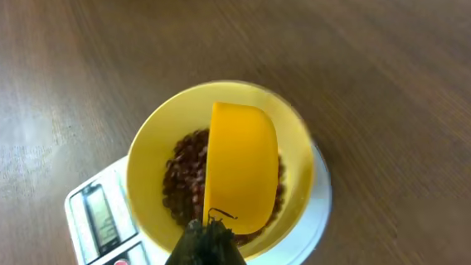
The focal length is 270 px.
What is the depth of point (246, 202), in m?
0.12
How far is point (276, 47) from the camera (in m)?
0.30
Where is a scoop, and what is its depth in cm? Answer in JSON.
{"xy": [241, 163], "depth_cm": 12.0}
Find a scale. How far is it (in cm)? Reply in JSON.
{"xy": [122, 259], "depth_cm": 21.8}
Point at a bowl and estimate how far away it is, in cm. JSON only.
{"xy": [182, 115], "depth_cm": 20.7}
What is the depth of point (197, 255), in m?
0.07
